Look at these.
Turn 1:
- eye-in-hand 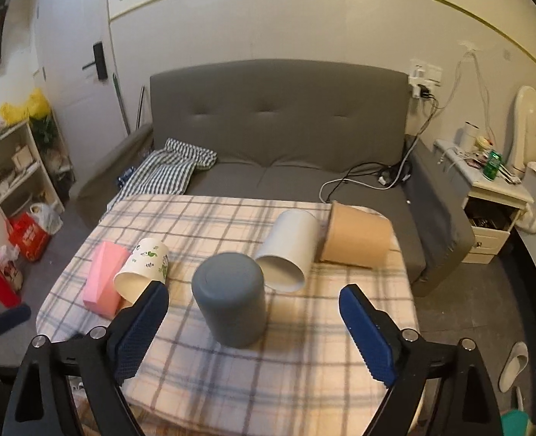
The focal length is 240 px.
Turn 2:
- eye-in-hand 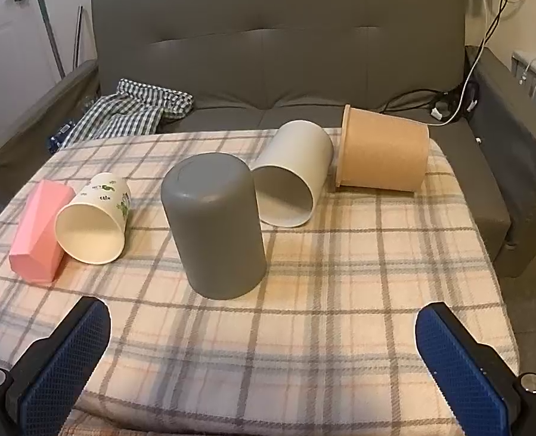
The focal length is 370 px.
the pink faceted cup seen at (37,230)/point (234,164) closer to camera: point (234,164)
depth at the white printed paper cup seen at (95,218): 32.8 centimeters
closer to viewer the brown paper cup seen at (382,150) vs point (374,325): point (374,325)
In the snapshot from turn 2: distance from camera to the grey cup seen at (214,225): 24.6 centimeters
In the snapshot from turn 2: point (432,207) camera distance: 35.3 centimeters
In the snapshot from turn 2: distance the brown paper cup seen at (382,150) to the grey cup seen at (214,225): 18.3 centimeters
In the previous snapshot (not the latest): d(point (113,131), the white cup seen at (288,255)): 151.7 centimeters
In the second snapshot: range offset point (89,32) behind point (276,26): 18.4 centimeters
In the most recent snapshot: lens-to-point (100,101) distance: 96.6 centimeters
